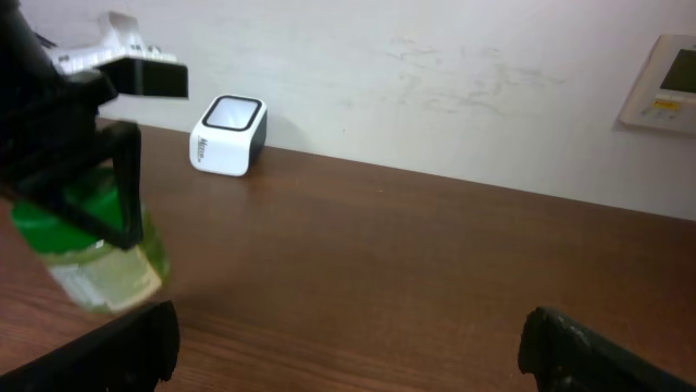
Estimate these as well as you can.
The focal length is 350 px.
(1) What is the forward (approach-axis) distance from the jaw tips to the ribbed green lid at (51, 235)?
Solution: Roughly 11.3 centimetres.
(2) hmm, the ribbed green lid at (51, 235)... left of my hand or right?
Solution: Looks like left.
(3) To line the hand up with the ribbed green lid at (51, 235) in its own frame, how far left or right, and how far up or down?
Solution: Go 18.2 centimetres to the left and 4.1 centimetres down.
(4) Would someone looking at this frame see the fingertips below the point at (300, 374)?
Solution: No.
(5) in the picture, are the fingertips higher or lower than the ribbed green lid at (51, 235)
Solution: In the picture, the fingertips appear lower than the ribbed green lid at (51, 235).
